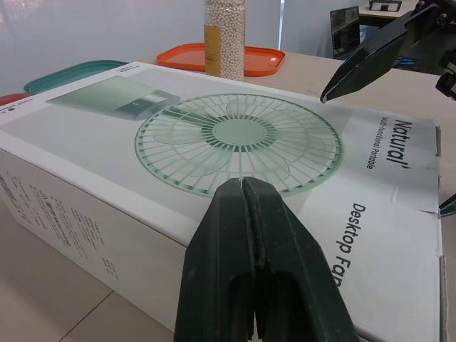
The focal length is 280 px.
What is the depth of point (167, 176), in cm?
11.9
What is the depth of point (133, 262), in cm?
13.6
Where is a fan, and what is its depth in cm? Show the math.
Pixel: (203, 142)
Edges: (135, 146), (340, 144)
Apparent span = √((340 - 135)² + (146 - 144)²) = 205 px
True span ≈ 10.4 cm
Distance = focal length · true span / apparent span = 280 · 10.4 / 205 = 14.2 cm
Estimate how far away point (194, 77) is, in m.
0.23
